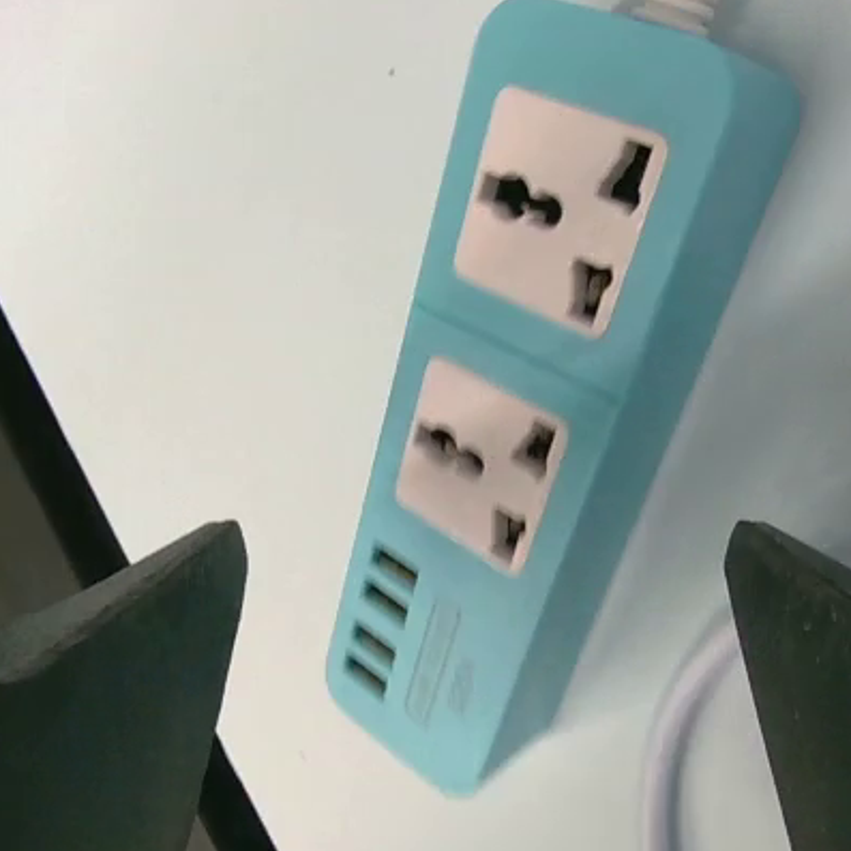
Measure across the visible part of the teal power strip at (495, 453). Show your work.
Real span: about 15.4 cm
Edge pixels: (384, 743), (659, 27)
Span in the image = sqrt((659 - 384)^2 + (743 - 27)^2) = 767 px
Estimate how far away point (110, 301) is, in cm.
28.8
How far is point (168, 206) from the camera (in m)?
0.27
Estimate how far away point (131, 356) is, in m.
0.29
